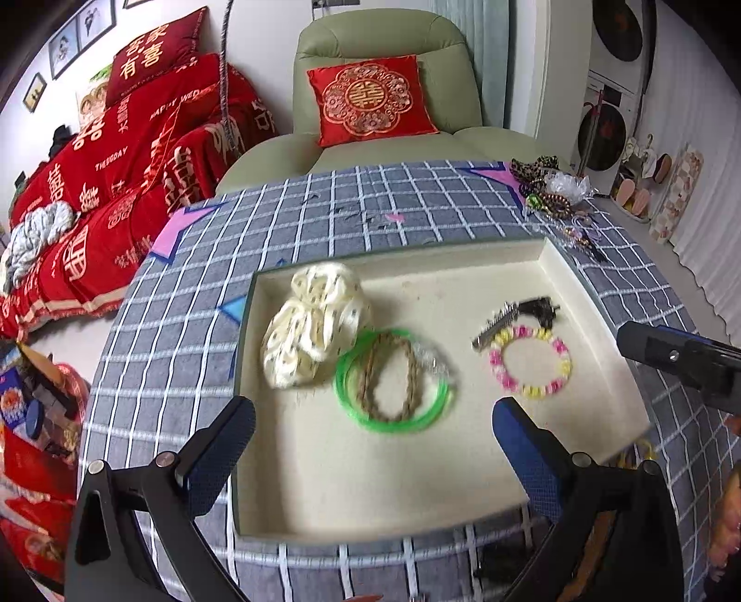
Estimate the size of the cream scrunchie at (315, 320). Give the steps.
True span ≈ 9.3 cm
Edge pixels: (286, 388), (346, 268)
Apparent span = √((346 - 286)² + (388 - 268)²) = 134 px
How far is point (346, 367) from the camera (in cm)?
19.2
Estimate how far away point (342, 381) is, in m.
0.187
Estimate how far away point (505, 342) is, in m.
0.210
